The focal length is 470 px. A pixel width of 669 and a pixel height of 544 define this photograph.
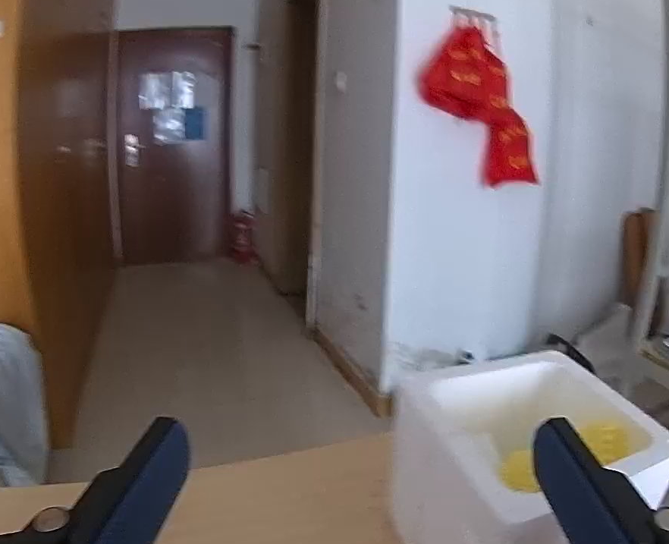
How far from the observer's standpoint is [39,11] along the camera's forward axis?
4.124 ft

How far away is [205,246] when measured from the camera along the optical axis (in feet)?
13.080

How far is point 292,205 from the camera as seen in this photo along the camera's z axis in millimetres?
2892

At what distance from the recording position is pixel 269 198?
10.569 ft

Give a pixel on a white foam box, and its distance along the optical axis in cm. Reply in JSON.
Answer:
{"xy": [478, 530], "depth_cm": 24.5}

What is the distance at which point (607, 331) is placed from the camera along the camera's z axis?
1.858 metres

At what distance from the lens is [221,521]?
40.3 centimetres

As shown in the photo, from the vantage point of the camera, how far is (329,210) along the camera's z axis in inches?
84.99

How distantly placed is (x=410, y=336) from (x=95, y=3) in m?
2.678

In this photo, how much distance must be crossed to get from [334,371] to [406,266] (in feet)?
2.564

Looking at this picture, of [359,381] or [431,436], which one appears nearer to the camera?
[431,436]

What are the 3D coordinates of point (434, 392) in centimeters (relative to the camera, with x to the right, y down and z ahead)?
(8.0, 9.7, 36.3)

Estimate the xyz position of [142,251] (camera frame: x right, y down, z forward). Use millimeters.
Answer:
(-1653, -187, 3794)

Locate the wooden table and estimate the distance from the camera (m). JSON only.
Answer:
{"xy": [281, 523], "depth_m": 0.406}

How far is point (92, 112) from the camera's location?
2.578 meters

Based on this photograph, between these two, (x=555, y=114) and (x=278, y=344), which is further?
(x=278, y=344)

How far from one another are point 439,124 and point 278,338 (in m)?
1.484

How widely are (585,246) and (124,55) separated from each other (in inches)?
142.57

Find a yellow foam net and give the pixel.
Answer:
(603, 439)

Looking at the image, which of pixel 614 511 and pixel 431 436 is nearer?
pixel 614 511
